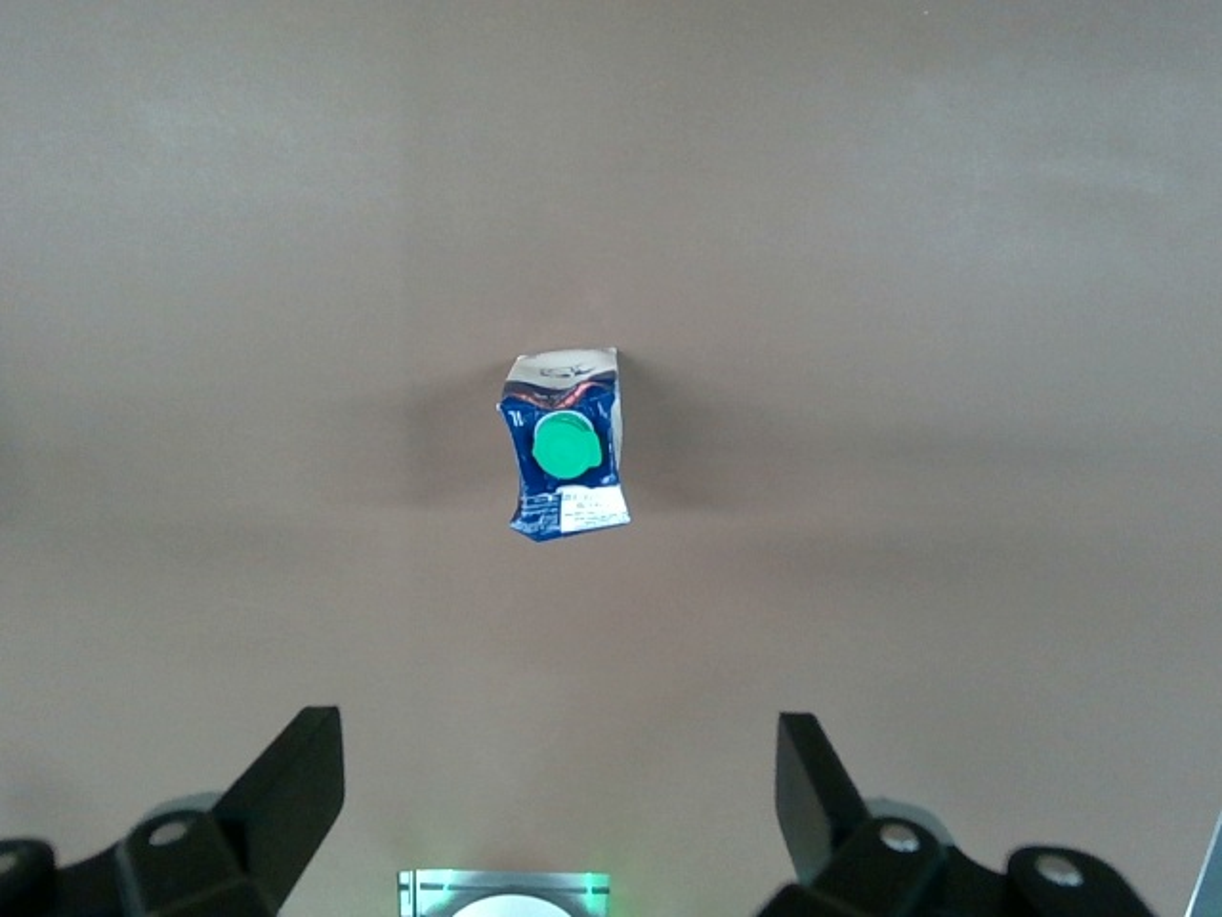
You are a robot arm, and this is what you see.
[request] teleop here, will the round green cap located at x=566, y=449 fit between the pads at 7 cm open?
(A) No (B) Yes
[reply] B
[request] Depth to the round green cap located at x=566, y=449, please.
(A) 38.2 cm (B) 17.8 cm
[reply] A
